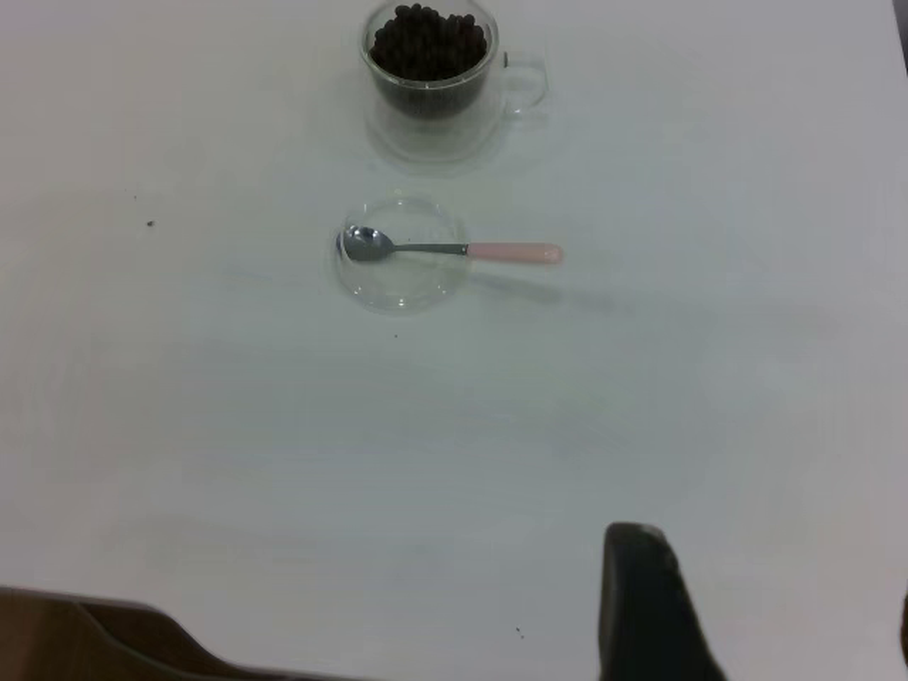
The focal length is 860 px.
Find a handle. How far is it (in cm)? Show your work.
Pixel: (544, 254)
Edges: (467, 253), (562, 253)
Size in pixels = 562 - 467 = 95 px
Actual size ≈ 6.1 cm
Depth = focal length * actual size / size in pixels = 860 * 6.1 / 95 = 55.2 cm
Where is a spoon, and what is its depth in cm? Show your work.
Pixel: (366, 244)
Edges: (337, 241), (556, 262)
Size in pixels = sqrt((556 - 337)^2 + (262 - 241)^2) = 220 px
Actual size ≈ 14.1 cm
Depth = focal length * actual size / size in pixels = 860 * 14.1 / 220 = 55.1 cm
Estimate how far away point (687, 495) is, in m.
0.479
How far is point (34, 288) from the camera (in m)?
0.546
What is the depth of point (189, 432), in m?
0.500
